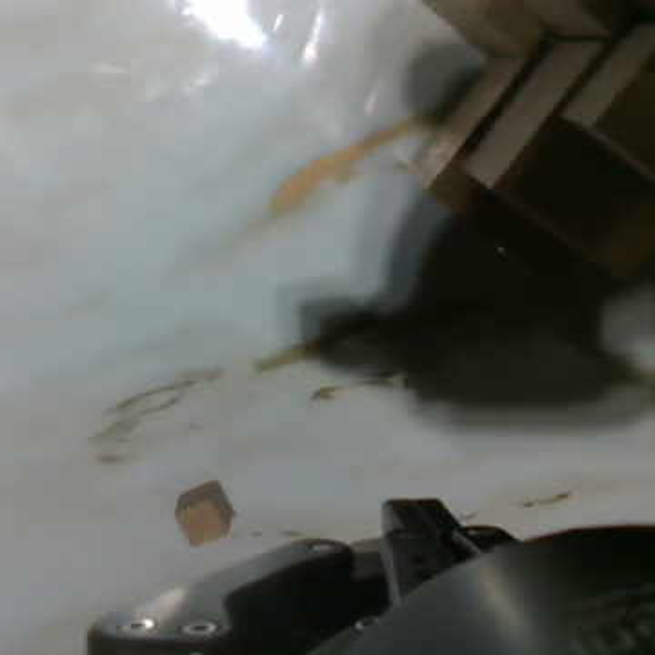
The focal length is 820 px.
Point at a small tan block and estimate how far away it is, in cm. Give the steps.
Location: (202, 512)
Opposite edges: (193, 490), (216, 538)
Size in pixels = √((216 − 193)² + (538 − 490)²) = 53 px
Physical size ≈ 2.4 cm
Depth = focal length × physical size ÷ size in pixels = 820 × 2.4 ÷ 53 = 37.1 cm
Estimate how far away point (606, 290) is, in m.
0.359
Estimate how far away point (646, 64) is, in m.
0.198
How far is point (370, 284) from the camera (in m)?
0.361
